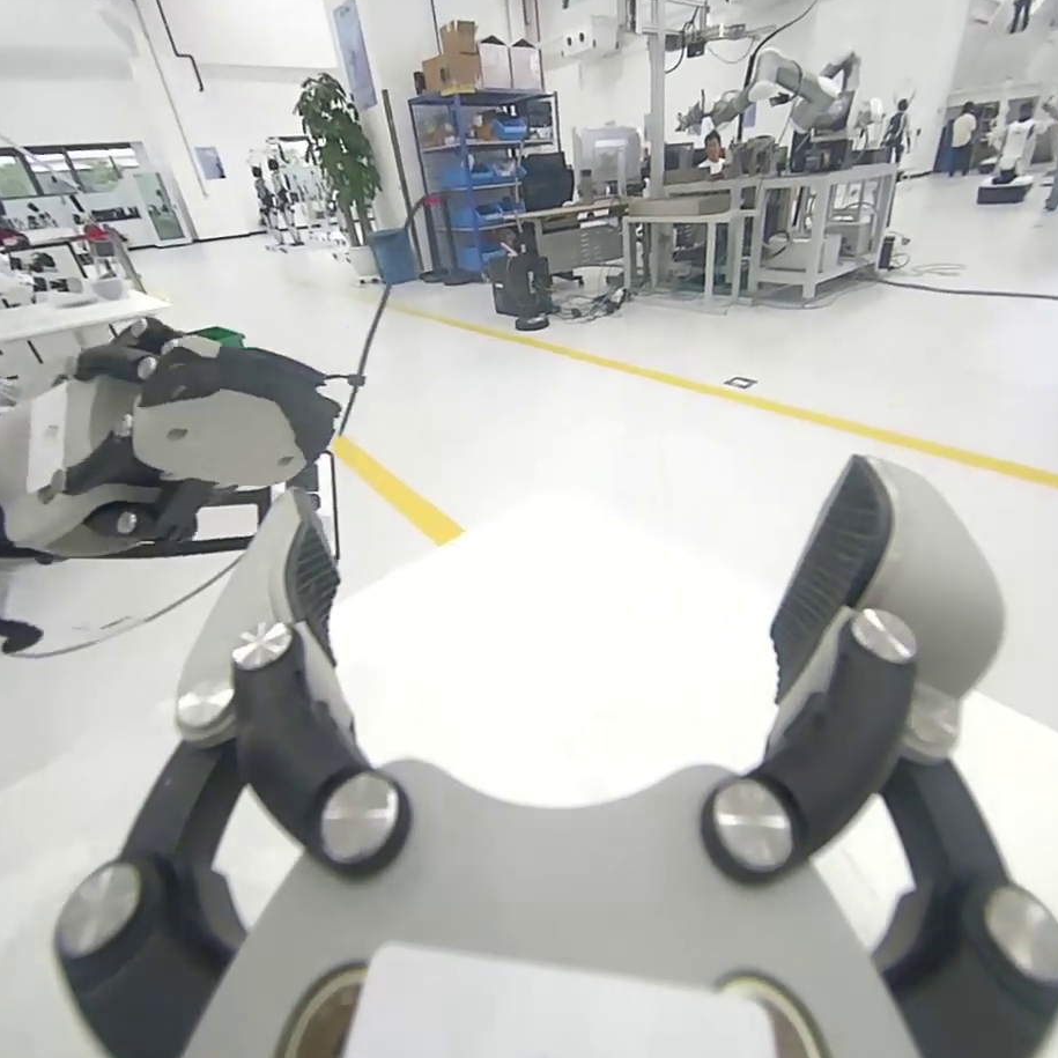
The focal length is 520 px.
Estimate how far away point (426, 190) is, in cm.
472.3
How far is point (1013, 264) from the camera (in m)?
3.76
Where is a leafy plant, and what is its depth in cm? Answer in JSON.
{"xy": [333, 127], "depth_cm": 466.3}
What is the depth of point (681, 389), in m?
2.53
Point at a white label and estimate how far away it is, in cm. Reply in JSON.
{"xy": [446, 1027], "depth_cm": 4.3}
